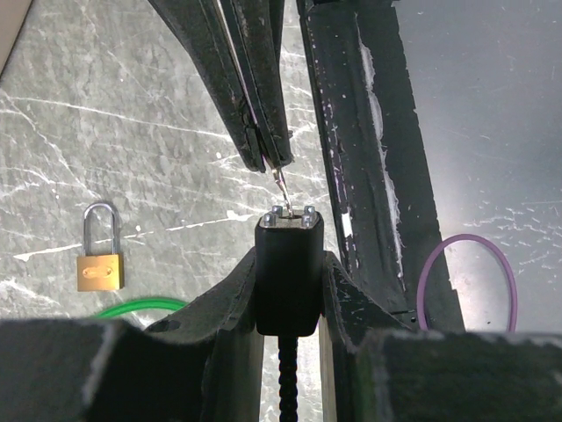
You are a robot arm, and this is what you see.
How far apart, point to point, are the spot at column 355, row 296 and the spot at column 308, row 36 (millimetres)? about 476 mm
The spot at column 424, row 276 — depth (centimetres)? about 45.3 cm
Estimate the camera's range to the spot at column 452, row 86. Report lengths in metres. about 0.465 m
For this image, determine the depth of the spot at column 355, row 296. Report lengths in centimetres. about 9.5 cm
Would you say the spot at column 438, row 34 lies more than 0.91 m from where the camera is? no
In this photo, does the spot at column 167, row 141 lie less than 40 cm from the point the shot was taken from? no
